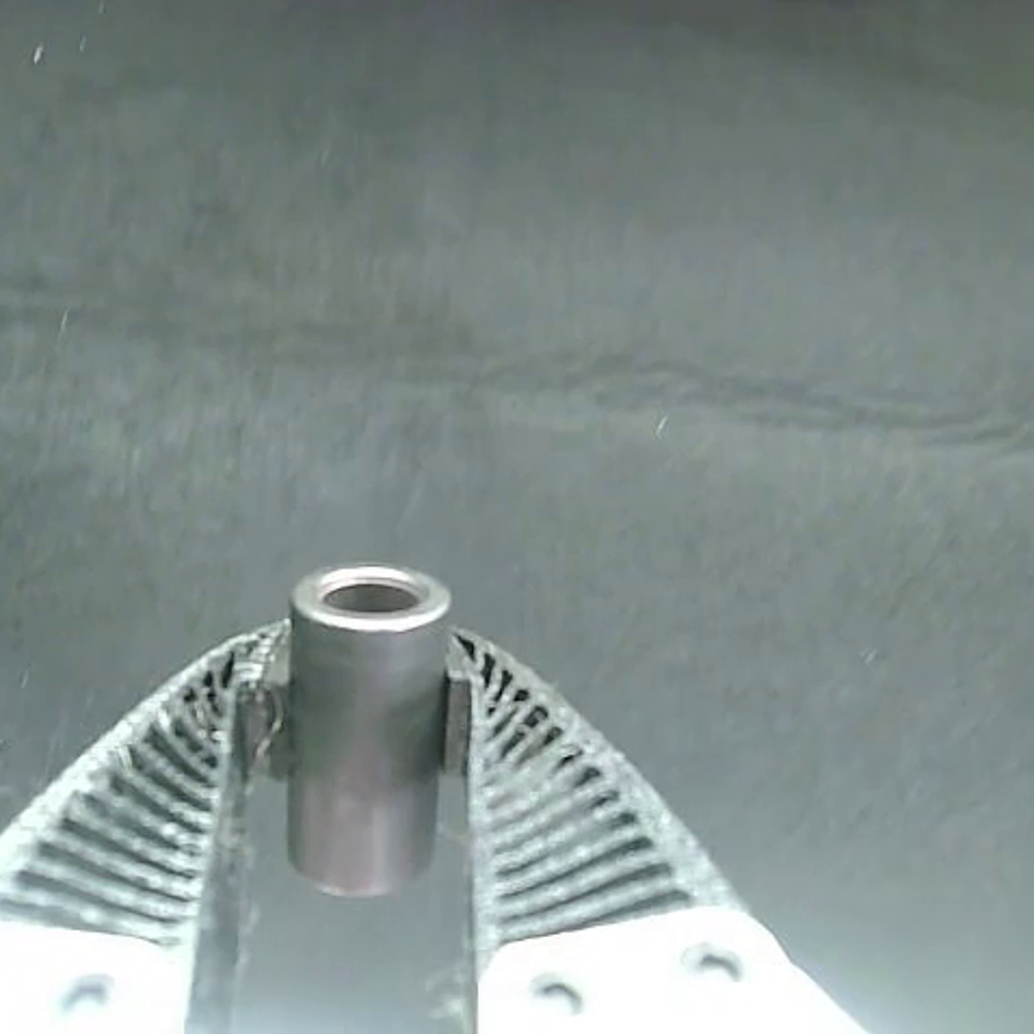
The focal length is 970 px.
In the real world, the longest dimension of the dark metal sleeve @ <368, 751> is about 4 cm.
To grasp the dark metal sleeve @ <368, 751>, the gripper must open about 2 cm.
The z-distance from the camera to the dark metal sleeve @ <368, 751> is 12 cm.
